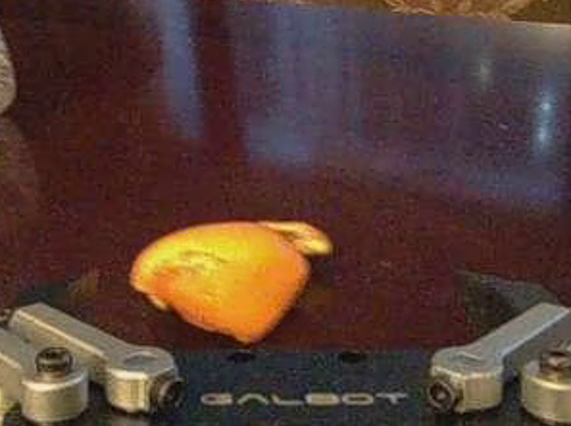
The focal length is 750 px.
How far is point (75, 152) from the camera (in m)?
0.336
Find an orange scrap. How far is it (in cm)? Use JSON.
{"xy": [225, 279], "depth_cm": 21.4}
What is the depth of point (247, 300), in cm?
21.3
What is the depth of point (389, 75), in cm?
38.6
